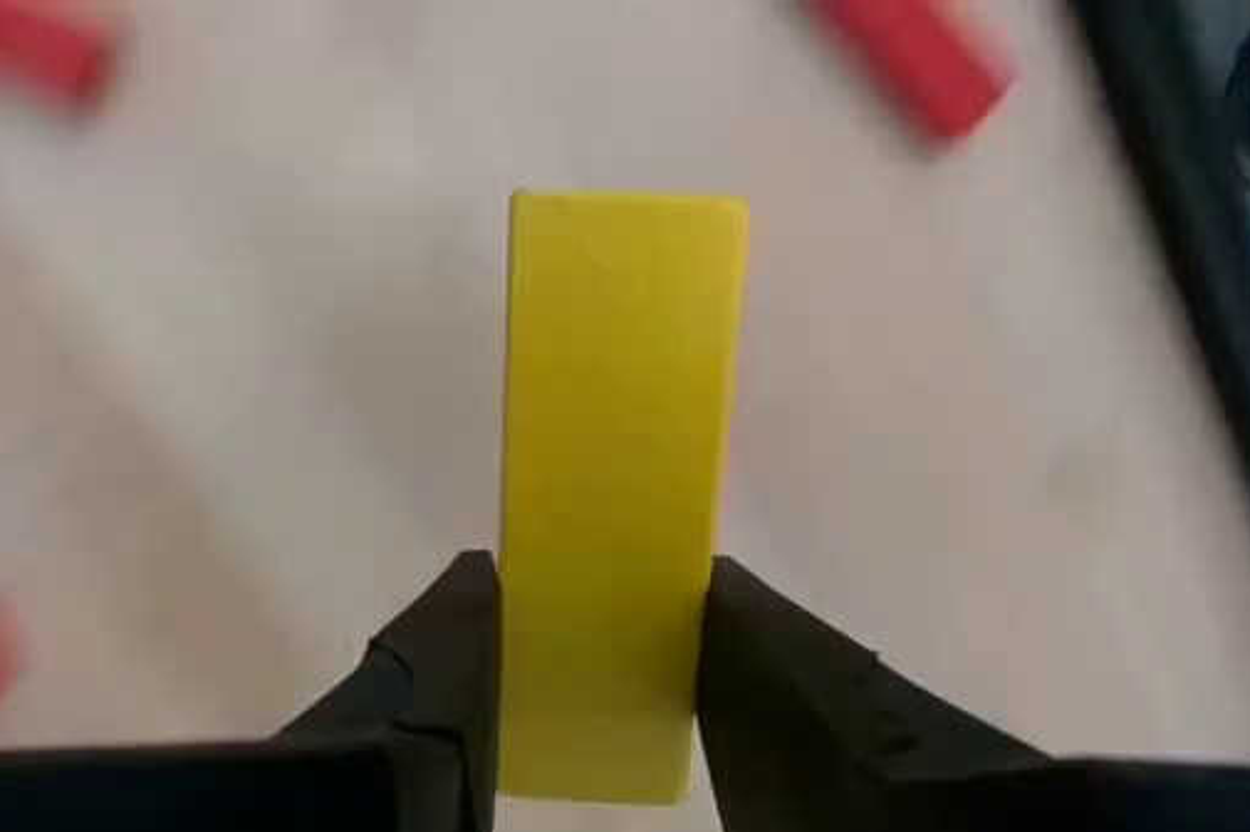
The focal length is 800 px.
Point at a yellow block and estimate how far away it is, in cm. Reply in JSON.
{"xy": [627, 261], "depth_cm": 8.3}
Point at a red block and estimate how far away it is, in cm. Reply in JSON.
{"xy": [941, 73], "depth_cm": 23.0}
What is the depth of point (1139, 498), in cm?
28.3
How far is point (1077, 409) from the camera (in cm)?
27.2
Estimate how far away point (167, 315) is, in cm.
23.7
